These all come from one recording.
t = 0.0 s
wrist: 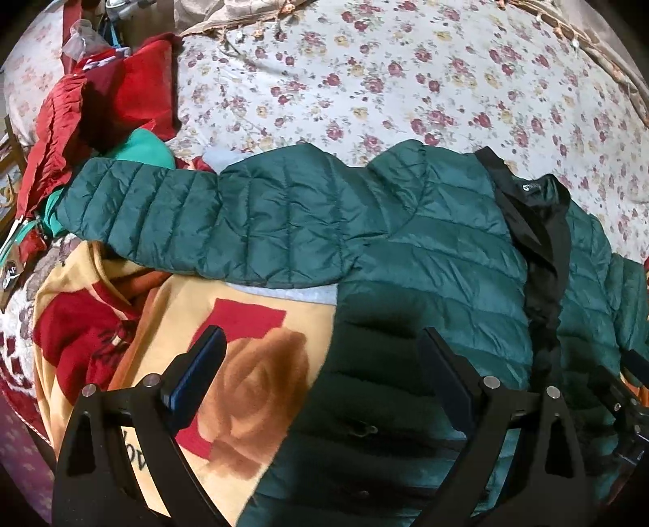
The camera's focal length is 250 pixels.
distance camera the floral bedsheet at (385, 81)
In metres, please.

0.316 meters

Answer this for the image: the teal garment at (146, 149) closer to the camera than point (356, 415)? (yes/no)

no

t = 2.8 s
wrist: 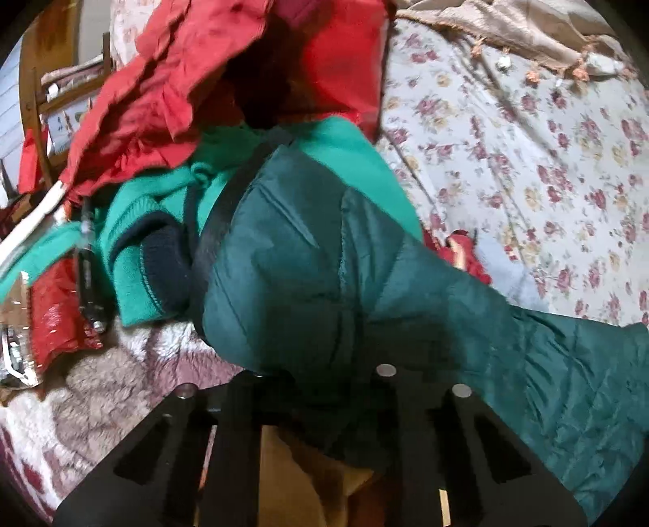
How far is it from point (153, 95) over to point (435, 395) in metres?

0.209 meters

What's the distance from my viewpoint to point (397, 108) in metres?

0.307 meters

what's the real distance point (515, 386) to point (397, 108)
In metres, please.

0.369 meters

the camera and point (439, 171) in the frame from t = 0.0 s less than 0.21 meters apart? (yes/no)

no

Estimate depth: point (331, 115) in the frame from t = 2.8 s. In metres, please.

0.239 meters

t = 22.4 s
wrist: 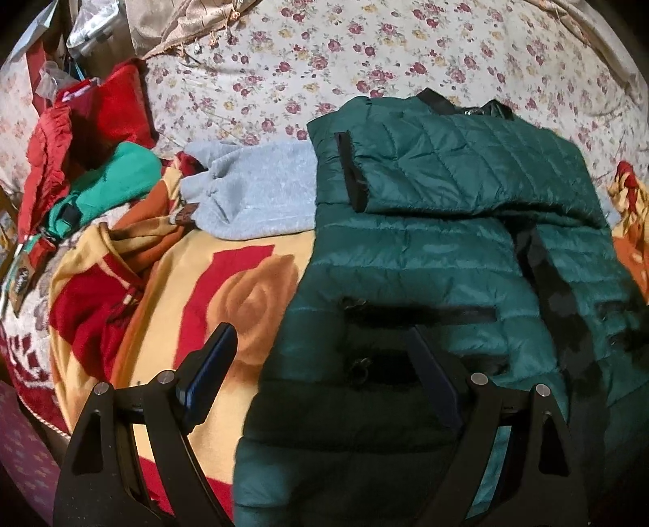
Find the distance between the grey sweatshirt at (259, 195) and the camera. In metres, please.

0.351 meters

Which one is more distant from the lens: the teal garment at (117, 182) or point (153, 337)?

the teal garment at (117, 182)

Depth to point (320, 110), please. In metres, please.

0.381 meters

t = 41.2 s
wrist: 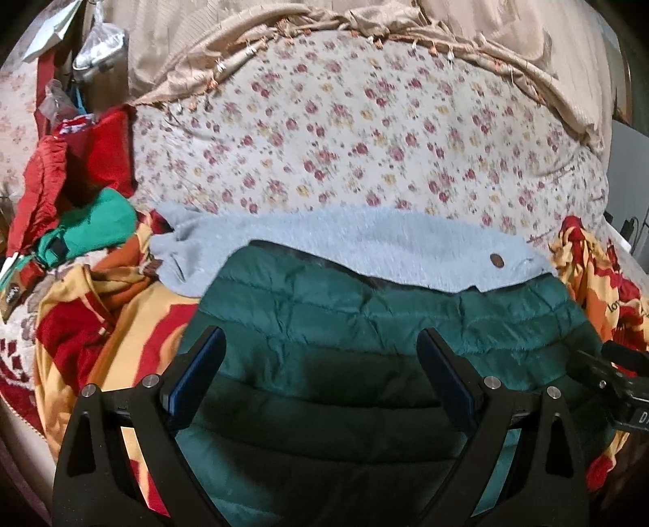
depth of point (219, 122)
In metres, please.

0.499 meters

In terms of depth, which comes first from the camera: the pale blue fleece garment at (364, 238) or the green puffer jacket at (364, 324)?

the green puffer jacket

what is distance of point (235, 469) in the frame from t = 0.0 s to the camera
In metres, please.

0.133 meters

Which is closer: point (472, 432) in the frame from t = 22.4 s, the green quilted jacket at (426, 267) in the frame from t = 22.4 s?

point (472, 432) in the frame from t = 22.4 s

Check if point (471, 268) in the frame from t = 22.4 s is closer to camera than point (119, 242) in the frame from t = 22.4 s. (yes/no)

yes

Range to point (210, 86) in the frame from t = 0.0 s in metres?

0.383 meters

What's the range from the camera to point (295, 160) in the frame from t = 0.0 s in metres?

0.259 meters

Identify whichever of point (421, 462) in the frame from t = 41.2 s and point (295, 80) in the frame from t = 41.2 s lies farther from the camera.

point (295, 80) in the frame from t = 41.2 s

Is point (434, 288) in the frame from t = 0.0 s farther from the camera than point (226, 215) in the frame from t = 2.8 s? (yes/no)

yes

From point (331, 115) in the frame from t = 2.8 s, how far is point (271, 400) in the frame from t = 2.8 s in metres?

0.268 meters

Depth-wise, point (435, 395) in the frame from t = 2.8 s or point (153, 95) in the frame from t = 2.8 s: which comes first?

point (435, 395) in the frame from t = 2.8 s

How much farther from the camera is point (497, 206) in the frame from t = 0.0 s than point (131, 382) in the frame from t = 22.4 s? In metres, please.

0.083 meters

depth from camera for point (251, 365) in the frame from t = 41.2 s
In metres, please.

0.160 meters

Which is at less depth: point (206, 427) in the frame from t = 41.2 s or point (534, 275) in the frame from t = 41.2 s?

point (206, 427) in the frame from t = 41.2 s

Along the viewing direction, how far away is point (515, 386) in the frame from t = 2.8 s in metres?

0.120 meters

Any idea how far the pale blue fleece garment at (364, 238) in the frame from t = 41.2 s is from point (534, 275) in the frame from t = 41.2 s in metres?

0.351 meters

